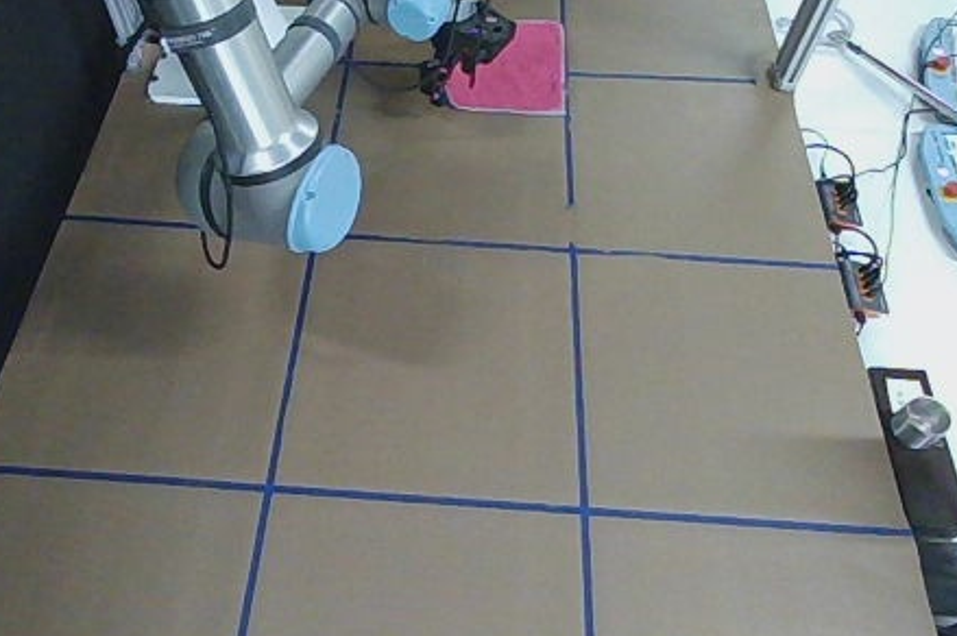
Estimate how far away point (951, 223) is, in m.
1.359
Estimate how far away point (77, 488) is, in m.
1.021
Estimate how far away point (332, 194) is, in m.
0.854
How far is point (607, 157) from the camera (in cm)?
134.8
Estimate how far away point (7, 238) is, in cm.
128.7
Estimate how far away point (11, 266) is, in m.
1.315
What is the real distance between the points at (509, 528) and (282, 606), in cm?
28.7
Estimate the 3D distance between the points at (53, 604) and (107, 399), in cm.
26.2
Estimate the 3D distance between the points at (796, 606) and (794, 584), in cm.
2.5
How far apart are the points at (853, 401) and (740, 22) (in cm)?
80.2
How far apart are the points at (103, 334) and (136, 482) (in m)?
0.237
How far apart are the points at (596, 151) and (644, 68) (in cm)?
23.1
